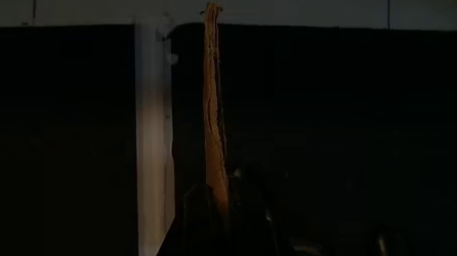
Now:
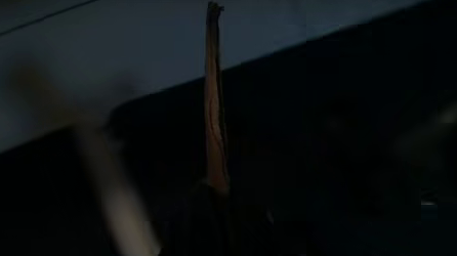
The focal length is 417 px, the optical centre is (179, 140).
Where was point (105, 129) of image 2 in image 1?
[165, 39]
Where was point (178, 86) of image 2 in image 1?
[247, 25]
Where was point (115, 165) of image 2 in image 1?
[162, 75]
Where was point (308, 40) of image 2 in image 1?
[385, 27]
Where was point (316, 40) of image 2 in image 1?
[392, 29]
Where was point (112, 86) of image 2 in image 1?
[186, 3]
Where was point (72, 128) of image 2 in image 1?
[135, 27]
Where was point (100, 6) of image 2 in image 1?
out of view
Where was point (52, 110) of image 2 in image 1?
[124, 5]
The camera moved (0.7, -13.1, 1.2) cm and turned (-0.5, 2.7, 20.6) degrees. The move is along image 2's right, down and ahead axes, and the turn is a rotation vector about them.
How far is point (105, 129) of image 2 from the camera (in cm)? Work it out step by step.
In image 1: (165, 39)
Lens distortion: small
With the camera's turn undone = (165, 39) rotated by (0.5, -2.7, -20.6) degrees = (110, 50)
Parallax in y = 50 - 129 = -79 px
Pixels from centre = 50 - 140 = -90 px
Depth = (focal length * move down - pixels from centre * move ahead) / parallax = (417 * (-13.1) - (-90) * 1.2) / (-79) = (-5462.7 - (-108)) / (-79) = -5354.7 / (-79) = 67.8 cm
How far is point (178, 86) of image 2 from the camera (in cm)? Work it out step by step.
In image 1: (247, 25)
Lens distortion: small
With the camera's turn undone = (247, 25) rotated by (0.5, -2.7, -20.6) degrees = (182, 9)
Parallax in y = 9 - 86 = -77 px
Pixels from centre = 9 - 140 = -131 px
Depth = (focal length * move down - pixels from centre * move ahead) / parallax = (417 * (-13.1) - (-131) * 1.2) / (-77) = (-5462.7 - (-157.2)) / (-77) = -5305.5 / (-77) = 68.9 cm
